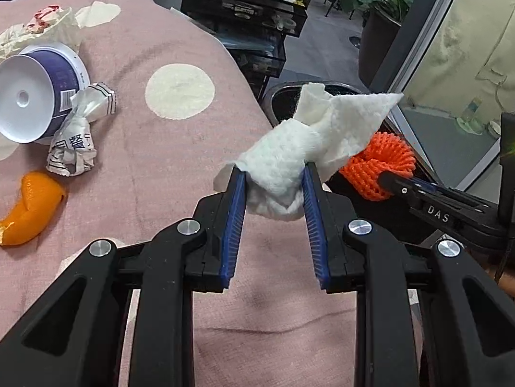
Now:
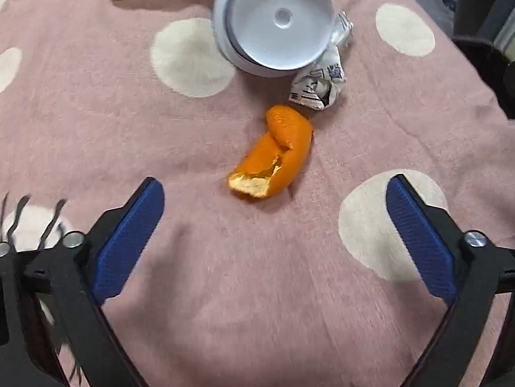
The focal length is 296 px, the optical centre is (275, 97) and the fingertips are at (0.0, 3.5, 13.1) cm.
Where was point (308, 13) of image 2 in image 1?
[39, 93]
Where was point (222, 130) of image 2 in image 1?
[2, 189]
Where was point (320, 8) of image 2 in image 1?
[47, 88]
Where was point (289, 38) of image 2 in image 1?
[26, 115]
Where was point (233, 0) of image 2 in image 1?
out of view
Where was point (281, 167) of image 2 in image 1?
[15, 224]
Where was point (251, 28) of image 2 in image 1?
[3, 107]
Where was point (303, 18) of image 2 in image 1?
[36, 98]
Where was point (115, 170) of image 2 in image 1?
out of view
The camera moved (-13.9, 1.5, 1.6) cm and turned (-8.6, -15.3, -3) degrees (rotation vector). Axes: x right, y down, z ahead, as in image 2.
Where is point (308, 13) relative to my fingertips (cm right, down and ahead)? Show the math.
Match in image 1: (39, 93)
Lens distortion: too large to triangulate
Depth by eye ≈ 17.6 cm
Right of the camera = (x - centre x) · depth / focal length = (308 - 275) · 17.6 / 296 = 2.0 cm
Down from the camera = (y - centre y) · depth / focal length = (13 - 97) · 17.6 / 296 = -5.0 cm
From the fingertips = (right, down, depth) - fingertips = (2.0, -5.0, 17.6) - (0.0, 3.5, 13.1) = (2.0, -8.5, 4.5) cm
If I closed now, would that point be between the fingertips? no
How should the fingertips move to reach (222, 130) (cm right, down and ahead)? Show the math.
Match in image 1: (2, 189)
Lens distortion: too large to triangulate
Depth by eye ≈ 19.1 cm
Right of the camera = (x - centre x) · depth / focal length = (222 - 275) · 19.1 / 296 = -3.4 cm
Down from the camera = (y - centre y) · depth / focal length = (130 - 97) · 19.1 / 296 = 2.1 cm
From the fingertips = (right, down, depth) - fingertips = (-3.4, 2.1, 19.1) - (0.0, 3.5, 13.1) = (-3.4, -1.4, 6.0) cm
If I closed now, would that point be between the fingertips? no
